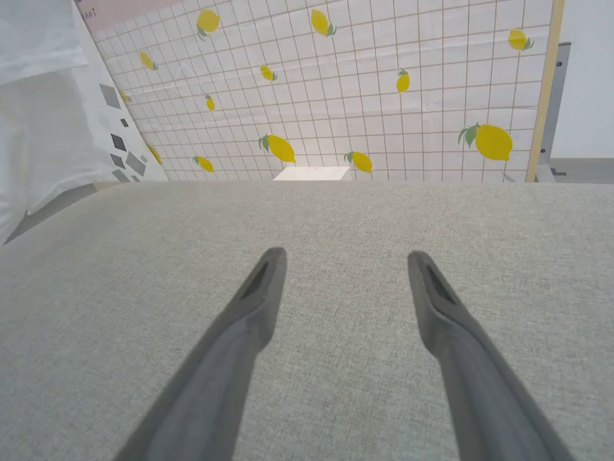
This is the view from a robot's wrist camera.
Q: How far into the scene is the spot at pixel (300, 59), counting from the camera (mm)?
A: 785 mm
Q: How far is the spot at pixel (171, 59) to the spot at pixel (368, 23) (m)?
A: 0.603 m
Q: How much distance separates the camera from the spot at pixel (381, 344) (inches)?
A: 6.4 in
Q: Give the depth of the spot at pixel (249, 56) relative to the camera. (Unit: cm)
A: 84.0 cm
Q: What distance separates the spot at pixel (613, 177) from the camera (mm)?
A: 767 mm
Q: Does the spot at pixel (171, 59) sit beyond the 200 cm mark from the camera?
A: No
